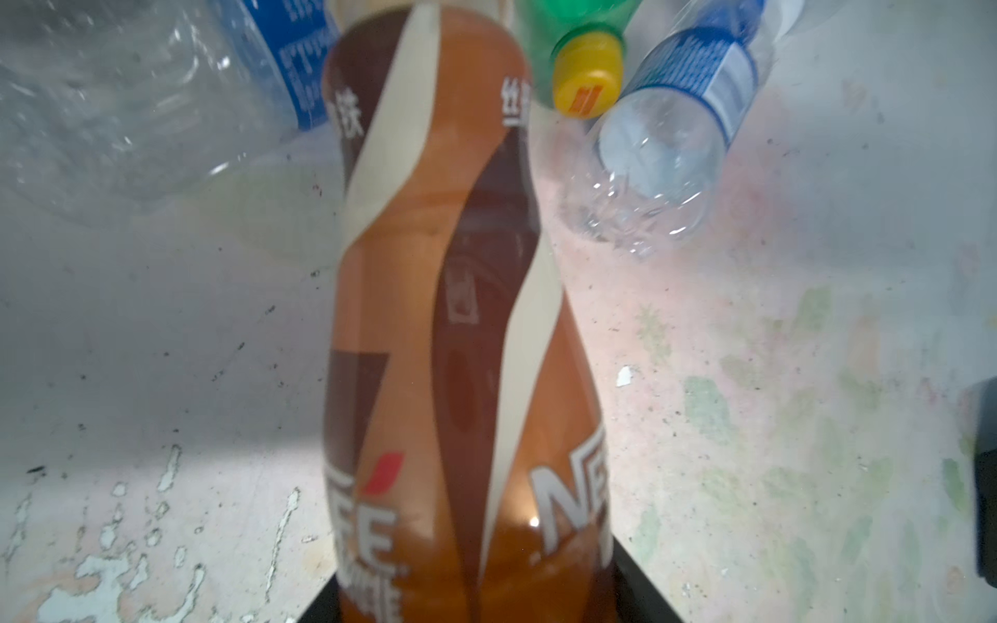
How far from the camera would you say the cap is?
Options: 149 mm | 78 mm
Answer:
149 mm
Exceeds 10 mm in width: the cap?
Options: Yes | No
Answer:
Yes
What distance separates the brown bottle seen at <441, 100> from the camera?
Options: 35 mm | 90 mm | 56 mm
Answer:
56 mm
